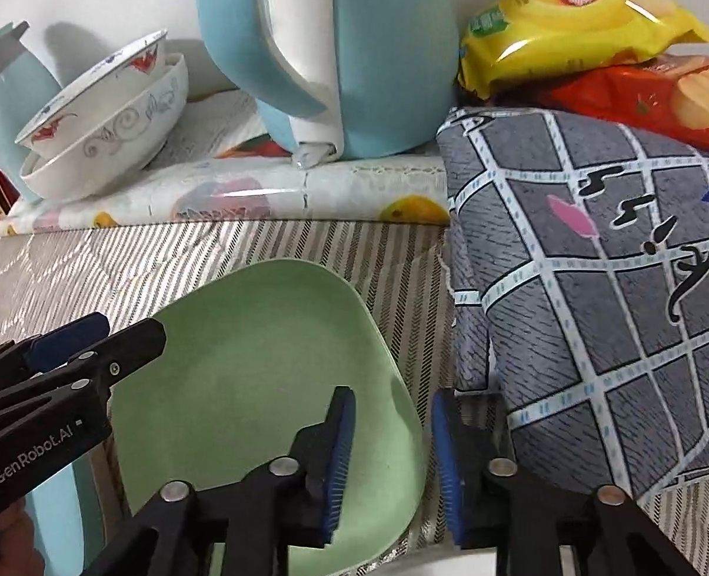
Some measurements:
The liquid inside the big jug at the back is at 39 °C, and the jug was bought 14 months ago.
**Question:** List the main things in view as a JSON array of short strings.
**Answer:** ["plate", "folded cloth", "jug or kettle", "bowls", "snack packets", "striped cloth", "robot gripper"]

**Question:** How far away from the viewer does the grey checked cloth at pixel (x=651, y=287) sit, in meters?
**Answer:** 0.117 m

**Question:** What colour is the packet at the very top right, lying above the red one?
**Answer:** Yellow

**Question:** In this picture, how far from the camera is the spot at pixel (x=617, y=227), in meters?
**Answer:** 0.124 m

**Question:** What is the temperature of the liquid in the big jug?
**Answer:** The liquid in the big jug is at 39 °C.

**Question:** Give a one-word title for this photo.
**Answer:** Tableware

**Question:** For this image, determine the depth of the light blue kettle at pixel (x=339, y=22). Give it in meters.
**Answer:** 0.146 m

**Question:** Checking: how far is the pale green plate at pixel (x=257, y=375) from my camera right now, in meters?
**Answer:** 0.166 m

